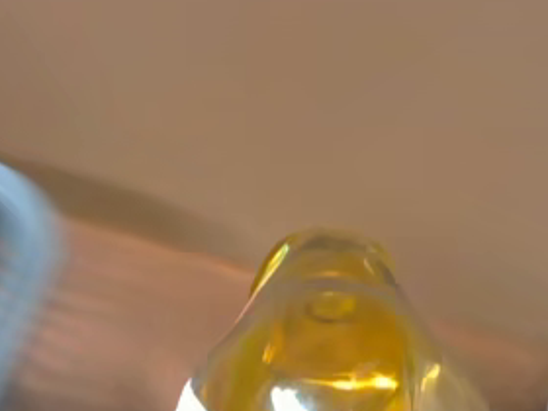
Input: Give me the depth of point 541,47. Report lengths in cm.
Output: 47.0 cm
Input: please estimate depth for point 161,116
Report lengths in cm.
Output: 59.2 cm
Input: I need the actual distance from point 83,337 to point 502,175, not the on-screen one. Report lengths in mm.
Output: 430 mm
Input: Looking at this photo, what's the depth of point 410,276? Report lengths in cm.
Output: 69.5 cm
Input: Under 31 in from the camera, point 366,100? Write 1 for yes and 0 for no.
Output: 1
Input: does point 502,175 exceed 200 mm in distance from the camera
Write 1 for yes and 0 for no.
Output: 1
